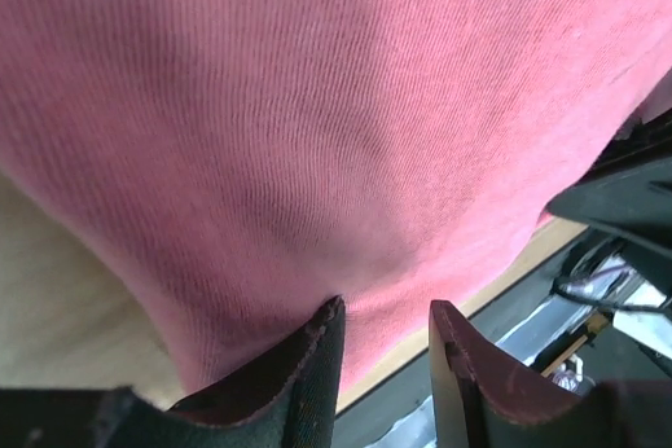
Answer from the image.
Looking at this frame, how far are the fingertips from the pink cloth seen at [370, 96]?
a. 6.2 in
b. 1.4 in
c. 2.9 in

c

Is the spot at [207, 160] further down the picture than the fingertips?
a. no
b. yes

a

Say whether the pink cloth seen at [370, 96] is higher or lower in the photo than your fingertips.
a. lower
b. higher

b

